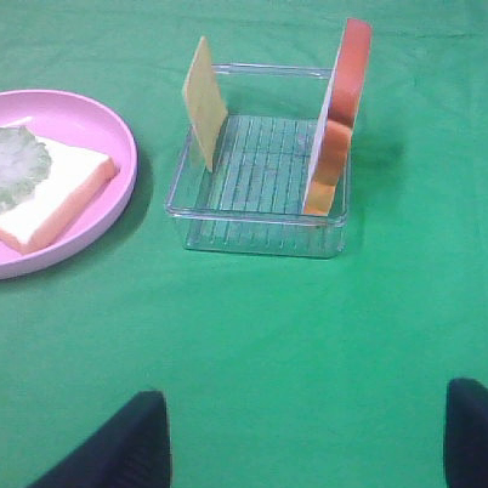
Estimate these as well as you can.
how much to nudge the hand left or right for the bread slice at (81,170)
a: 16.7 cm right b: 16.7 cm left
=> b
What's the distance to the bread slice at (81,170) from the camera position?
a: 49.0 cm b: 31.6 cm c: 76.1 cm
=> a
